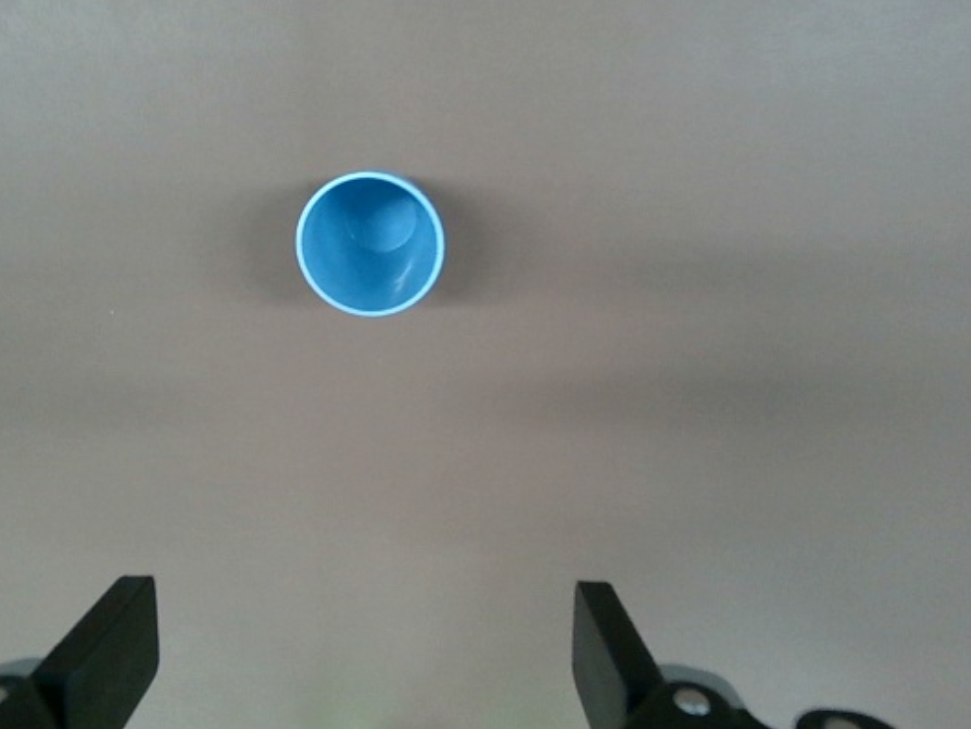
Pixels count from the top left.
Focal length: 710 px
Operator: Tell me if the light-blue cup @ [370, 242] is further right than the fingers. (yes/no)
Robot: no
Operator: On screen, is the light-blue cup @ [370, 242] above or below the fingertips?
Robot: above
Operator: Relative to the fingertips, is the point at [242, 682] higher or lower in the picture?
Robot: lower
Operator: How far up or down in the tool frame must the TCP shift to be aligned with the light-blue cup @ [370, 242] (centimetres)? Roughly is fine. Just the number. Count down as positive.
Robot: -9
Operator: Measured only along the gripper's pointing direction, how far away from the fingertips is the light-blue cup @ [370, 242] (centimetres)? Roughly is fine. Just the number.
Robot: 33
